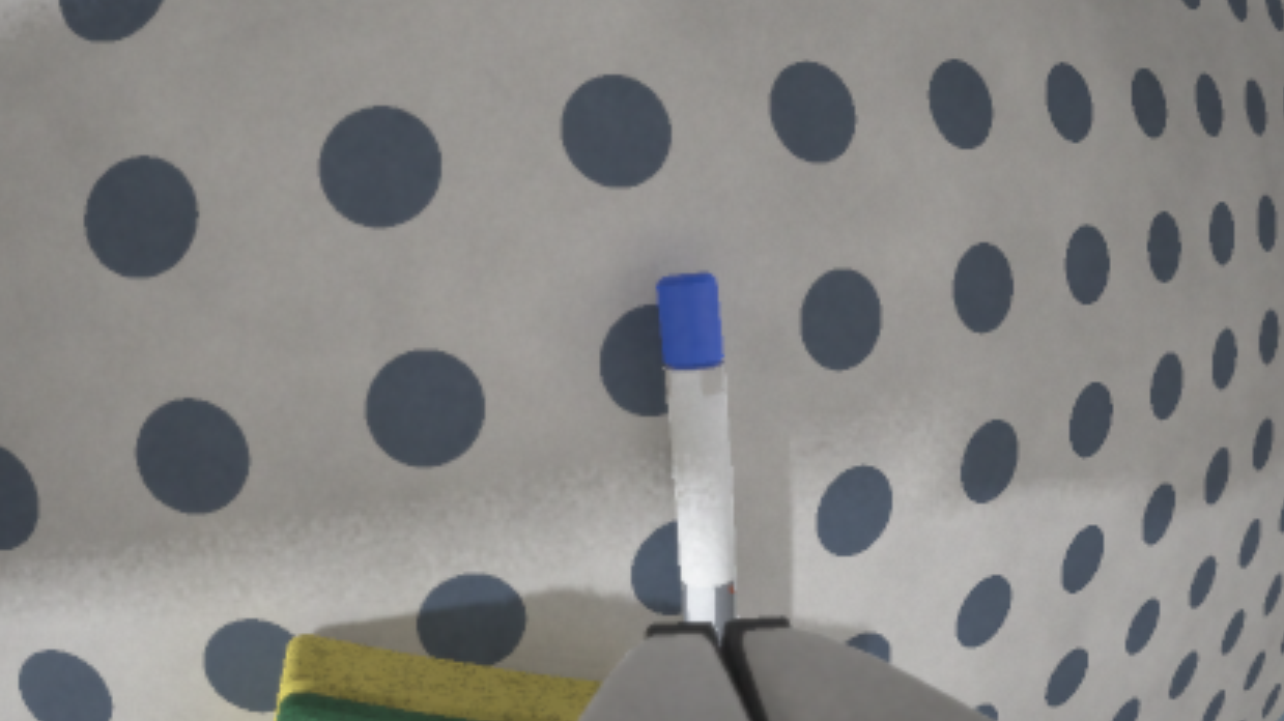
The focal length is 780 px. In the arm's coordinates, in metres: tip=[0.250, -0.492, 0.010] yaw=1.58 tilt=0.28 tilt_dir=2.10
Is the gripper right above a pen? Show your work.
Pen: pixel (701, 445)
Where the gripper would land: (598, 531)
Gap right in the picture ≈ 0.013 m
Gap up in the picture ≈ 0.016 m
Picture right, in the arm's axes = (cos(yaw), sin(yaw)) = (cos(1.58), sin(1.58)) = (-0.009, 1.000)
Picture up, in the arm's axes = (-sin(yaw), cos(yaw)) = (-1.000, -0.009)
Move = gap right * picture right + gap up * picture up = 0.013 * (-0.009, 1.000) + 0.016 * (-1.000, -0.009) = (-0.016, 0.013) m
Target = tip + move = (0.250, -0.492) + (-0.016, 0.013) = (0.234, -0.479) m
Length of the move = sqrt((-0.016)^2 + 0.013^2) = 0.021 m
Lined up (within 0.02 m)? 0.021 >= 0.02, so no
